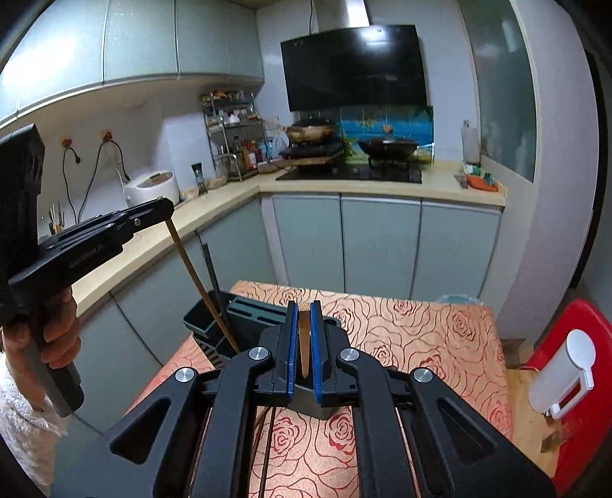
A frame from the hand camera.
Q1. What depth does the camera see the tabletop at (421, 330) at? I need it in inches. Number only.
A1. 16.3

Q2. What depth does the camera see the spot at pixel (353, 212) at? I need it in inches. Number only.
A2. 41.5

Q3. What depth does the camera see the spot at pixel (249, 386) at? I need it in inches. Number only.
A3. 2.5

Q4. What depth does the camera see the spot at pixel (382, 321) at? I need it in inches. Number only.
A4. 17.9

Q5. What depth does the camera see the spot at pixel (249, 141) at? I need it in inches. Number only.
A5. 58.1

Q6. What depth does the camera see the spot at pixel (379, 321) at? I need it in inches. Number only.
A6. 18.0

